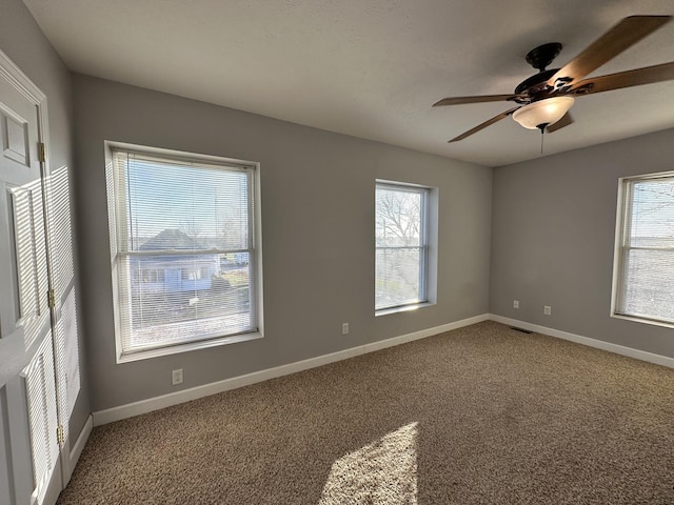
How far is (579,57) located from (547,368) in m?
2.91

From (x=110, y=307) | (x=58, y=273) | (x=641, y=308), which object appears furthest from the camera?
(x=641, y=308)

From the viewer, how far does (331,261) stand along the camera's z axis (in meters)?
3.09

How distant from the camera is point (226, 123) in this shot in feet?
8.10

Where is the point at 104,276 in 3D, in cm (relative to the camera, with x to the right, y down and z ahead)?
(-167, 17, 207)

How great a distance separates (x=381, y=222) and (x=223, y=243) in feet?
6.29

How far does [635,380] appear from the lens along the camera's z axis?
108 inches

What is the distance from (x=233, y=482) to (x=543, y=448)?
196 cm

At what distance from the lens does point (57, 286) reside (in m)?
1.58

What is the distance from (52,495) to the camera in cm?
145

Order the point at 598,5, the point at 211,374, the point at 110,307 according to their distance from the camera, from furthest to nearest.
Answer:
the point at 211,374, the point at 110,307, the point at 598,5

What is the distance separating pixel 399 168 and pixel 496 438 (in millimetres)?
2817

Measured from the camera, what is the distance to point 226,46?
66.0 inches

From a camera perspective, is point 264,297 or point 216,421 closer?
point 216,421

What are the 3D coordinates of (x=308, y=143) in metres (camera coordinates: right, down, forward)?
(-0.29, -1.09, 2.88)

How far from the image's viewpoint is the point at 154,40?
162cm

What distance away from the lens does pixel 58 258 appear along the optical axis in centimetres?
163

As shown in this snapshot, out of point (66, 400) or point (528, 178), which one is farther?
point (528, 178)

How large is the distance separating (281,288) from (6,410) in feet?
6.14

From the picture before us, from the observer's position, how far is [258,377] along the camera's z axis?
2719 millimetres

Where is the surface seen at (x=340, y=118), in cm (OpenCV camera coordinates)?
(3, -125, 269)

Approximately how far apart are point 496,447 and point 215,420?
1984 mm

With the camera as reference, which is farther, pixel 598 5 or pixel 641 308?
pixel 641 308
